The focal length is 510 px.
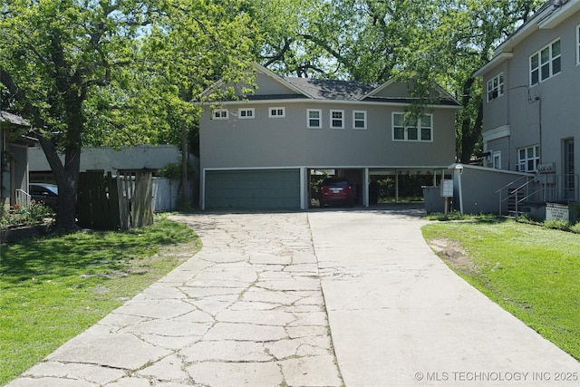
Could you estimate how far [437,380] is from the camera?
4.22 m

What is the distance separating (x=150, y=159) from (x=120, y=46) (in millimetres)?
16543

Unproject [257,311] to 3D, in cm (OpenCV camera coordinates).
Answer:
(-41, 151, 648)

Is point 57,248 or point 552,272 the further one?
point 57,248

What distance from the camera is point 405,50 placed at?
2880 centimetres

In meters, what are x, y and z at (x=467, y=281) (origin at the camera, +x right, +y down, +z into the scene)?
(2.75, 1.36, 7.84)

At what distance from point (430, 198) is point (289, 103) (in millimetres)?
9339

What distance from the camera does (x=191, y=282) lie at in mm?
8156

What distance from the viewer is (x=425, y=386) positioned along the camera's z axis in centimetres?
411

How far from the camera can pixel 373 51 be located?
35.4 metres

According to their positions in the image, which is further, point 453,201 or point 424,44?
point 424,44

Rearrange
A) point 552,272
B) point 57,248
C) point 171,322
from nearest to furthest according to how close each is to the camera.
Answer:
1. point 171,322
2. point 552,272
3. point 57,248

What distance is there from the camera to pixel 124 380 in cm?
426

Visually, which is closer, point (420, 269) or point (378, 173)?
point (420, 269)

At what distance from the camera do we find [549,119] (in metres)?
18.0

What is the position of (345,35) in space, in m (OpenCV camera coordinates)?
(4.02, -11.38, 36.50)

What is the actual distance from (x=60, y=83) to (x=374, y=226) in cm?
998

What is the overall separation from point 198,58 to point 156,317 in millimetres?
9738

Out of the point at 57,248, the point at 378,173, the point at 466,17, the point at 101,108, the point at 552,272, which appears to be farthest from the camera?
the point at 378,173

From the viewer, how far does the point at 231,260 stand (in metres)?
10.2

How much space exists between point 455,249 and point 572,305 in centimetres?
470

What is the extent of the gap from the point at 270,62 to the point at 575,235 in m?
29.5

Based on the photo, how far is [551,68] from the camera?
17953 mm
